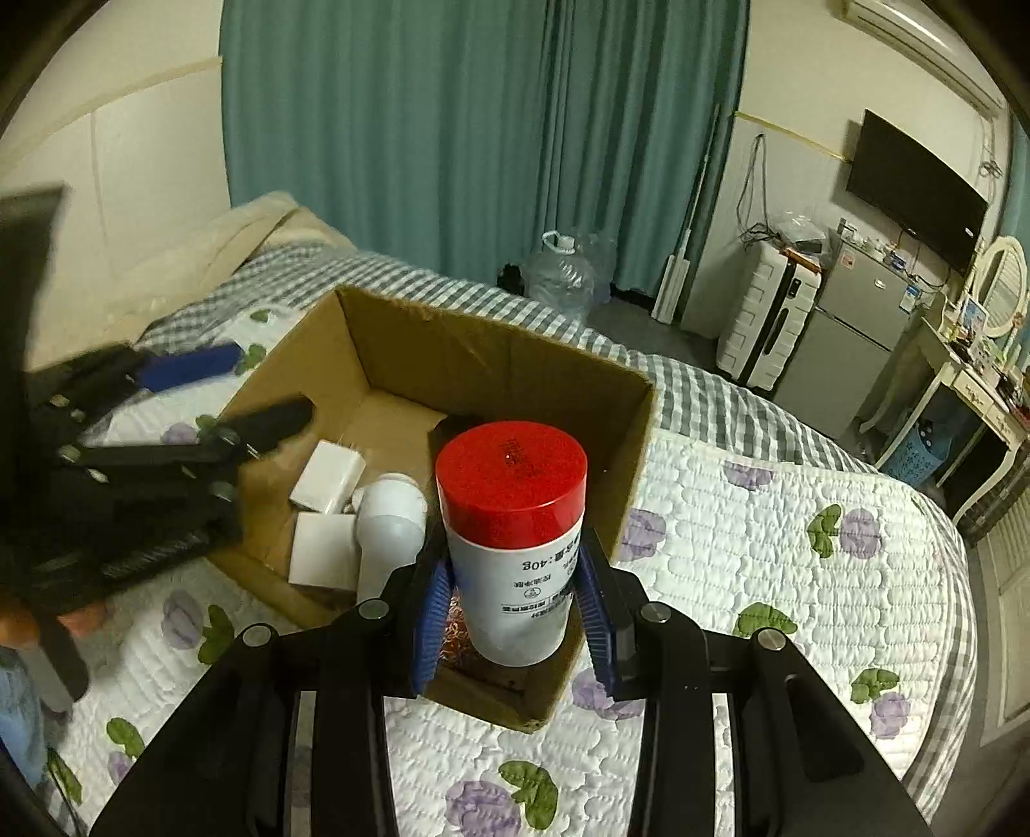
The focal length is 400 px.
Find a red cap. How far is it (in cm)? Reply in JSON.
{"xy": [513, 481], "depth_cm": 8.9}
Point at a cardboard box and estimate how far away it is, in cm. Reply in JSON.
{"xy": [380, 367], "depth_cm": 29.5}
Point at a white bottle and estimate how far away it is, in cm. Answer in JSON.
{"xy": [391, 516], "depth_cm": 22.6}
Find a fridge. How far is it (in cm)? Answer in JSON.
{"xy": [845, 349], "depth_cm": 112.8}
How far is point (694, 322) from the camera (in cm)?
186.2
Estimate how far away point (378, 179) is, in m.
1.071
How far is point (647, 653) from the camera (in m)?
0.069
